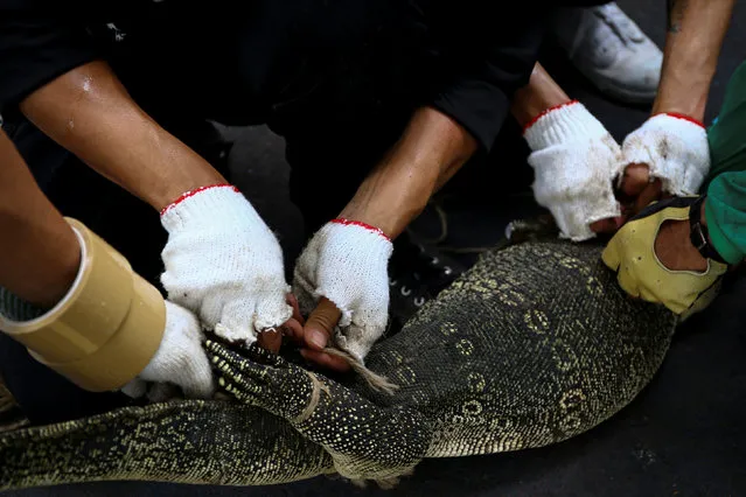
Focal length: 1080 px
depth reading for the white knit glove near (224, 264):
37.5 inches
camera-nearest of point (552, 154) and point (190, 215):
Point (190, 215)
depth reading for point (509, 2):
43.5 inches
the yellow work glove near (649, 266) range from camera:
42.3 inches
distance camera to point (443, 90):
44.0 inches
